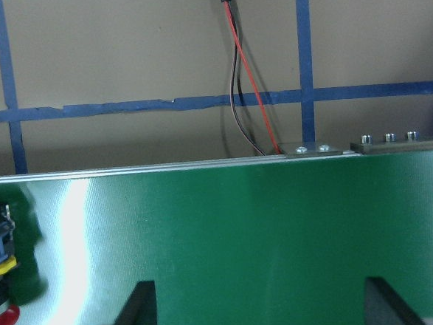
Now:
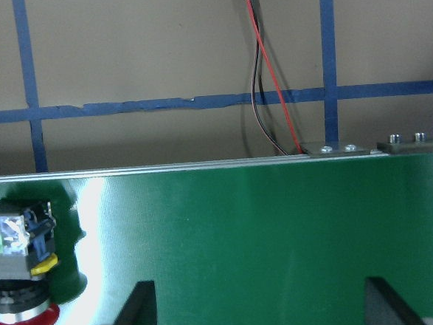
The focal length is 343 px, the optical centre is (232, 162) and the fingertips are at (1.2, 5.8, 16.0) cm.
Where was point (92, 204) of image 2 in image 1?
[73, 205]
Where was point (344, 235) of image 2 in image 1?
[323, 233]
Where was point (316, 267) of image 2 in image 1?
[297, 264]
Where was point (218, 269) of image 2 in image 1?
[201, 269]
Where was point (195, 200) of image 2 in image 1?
[176, 200]
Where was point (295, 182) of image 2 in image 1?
[272, 182]
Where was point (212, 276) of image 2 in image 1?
[196, 276]
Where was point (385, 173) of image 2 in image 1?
[359, 172]
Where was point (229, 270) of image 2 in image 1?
[213, 270]
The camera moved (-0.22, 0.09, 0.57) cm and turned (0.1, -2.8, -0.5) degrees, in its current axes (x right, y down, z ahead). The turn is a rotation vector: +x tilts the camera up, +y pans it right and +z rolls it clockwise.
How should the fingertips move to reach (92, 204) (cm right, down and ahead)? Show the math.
Same point in image 1: (73, 205)
Lens distortion: small
Corrected for the turn = (73, 205) rotated by (-0.1, 2.8, 0.5) degrees = (93, 203)
Parallax in x = 93 − 92 = 1 px, too small to triangulate
Estimated depth ≈ 21.3 cm
Right of the camera = (x − centre x) × depth / focal length = (92 − 232) × 21.3 / 343 = -8.7 cm
Down from the camera = (y − centre y) × depth / focal length = (204 − 162) × 21.3 / 343 = 2.6 cm
From the fingertips = (right, down, depth) − fingertips = (-8.7, 2.6, 21.3) − (1.2, 5.8, 16.0) = (-9.9, -3.2, 5.3) cm
Between the fingers? no
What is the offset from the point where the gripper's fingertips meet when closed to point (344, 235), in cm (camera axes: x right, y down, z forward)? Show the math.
Same point in image 1: (323, 233)
Lens distortion: small
Corrected for the turn = (323, 233) rotated by (-0.1, 2.8, 0.5) degrees = (341, 236)
Parallax in x = 341 − 344 = -3 px, too small to triangulate
Estimated depth ≈ 20.9 cm
Right of the camera = (x − centre x) × depth / focal length = (344 − 232) × 20.9 / 343 = 6.8 cm
Down from the camera = (y − centre y) × depth / focal length = (235 − 162) × 20.9 / 343 = 4.4 cm
From the fingertips = (right, down, depth) − fingertips = (6.8, 4.4, 20.9) − (1.2, 5.8, 16.0) = (5.6, -1.4, 4.9) cm
Between the fingers? no
